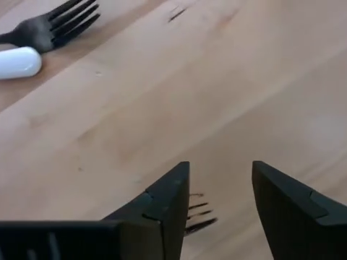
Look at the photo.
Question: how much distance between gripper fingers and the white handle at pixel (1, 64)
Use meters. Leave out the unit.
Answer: 0.155

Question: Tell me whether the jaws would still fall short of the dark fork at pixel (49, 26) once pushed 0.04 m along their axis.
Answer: Yes

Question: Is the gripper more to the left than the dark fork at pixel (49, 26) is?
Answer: No

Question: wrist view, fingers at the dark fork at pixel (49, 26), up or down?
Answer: up

